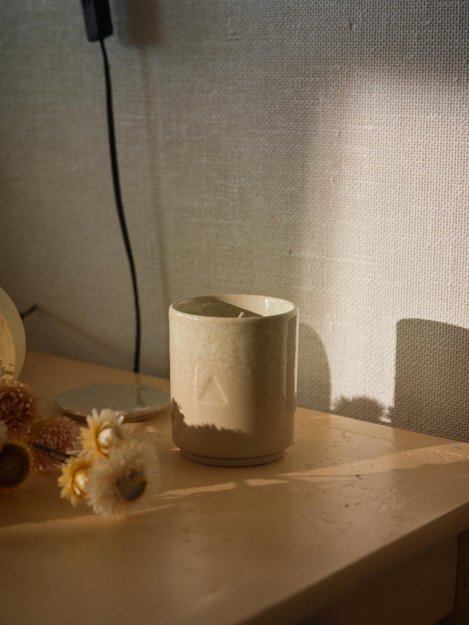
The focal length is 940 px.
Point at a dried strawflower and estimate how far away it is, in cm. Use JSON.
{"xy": [123, 479], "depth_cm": 50.8}
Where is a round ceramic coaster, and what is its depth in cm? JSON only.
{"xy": [114, 401], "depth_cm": 68.1}
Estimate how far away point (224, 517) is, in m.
0.523
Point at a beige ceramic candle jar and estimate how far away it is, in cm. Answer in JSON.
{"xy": [233, 377], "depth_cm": 56.4}
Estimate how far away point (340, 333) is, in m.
0.681
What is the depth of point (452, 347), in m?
0.632
